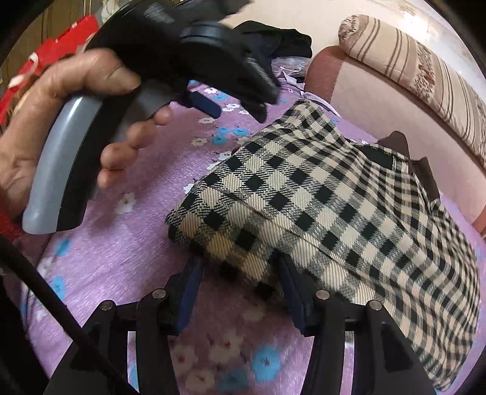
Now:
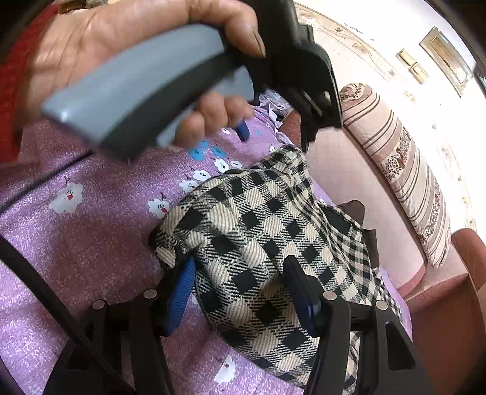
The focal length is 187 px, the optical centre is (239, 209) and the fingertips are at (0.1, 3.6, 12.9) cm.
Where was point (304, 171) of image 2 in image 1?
[322, 117]
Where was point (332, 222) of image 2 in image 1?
[373, 158]
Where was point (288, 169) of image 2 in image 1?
[298, 121]
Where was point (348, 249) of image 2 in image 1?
[393, 181]
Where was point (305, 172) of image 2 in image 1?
[323, 117]
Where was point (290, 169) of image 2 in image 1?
[301, 120]
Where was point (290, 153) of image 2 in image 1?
[299, 106]
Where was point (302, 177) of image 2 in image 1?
[323, 123]
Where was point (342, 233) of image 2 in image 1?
[384, 167]
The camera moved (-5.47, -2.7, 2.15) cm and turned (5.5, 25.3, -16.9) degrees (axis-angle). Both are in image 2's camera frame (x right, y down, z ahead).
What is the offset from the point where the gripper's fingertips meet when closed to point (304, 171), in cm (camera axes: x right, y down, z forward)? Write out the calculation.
In image 1: (322, 117)
Lens distortion: too large to triangulate
Depth: about 25.5 cm
Right of the camera: about 9.4 cm
Down from the camera: about -5.4 cm
Offset = (right, down, depth) - fingertips = (9.4, -5.4, 25.5) - (0.1, 3.6, 12.9) = (9.3, -9.0, 12.6) cm
Between the fingers? no
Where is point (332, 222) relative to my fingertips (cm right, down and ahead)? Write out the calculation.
In image 1: (373, 158)
Lens distortion: too large to triangulate
Depth: about 27.7 cm
Right of the camera: about 15.2 cm
Down from the camera: about 2.2 cm
Offset = (right, down, depth) - fingertips = (15.2, 2.2, 27.7) - (0.1, 3.6, 12.9) = (15.1, -1.4, 14.8) cm
Between the fingers? no
